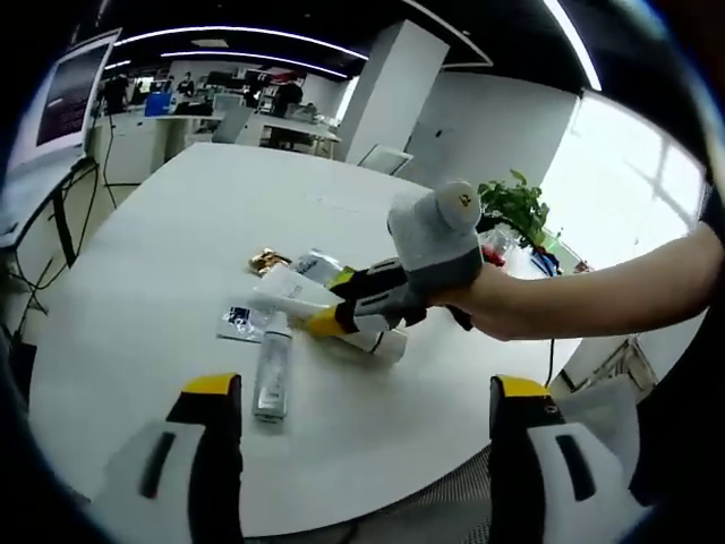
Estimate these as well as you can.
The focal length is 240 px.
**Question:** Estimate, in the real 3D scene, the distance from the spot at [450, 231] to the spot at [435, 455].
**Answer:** 8.6 inches

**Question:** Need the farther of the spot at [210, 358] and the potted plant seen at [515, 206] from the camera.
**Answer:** the potted plant seen at [515, 206]

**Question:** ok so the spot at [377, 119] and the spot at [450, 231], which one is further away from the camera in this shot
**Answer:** the spot at [377, 119]

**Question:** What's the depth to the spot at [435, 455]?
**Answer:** 7.3 inches

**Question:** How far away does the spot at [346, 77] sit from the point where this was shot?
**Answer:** 184.6 inches

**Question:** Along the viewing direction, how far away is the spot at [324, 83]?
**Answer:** 184.3 inches

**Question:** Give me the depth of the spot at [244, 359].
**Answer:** 8.1 inches

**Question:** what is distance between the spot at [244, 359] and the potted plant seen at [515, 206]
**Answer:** 41.3 inches

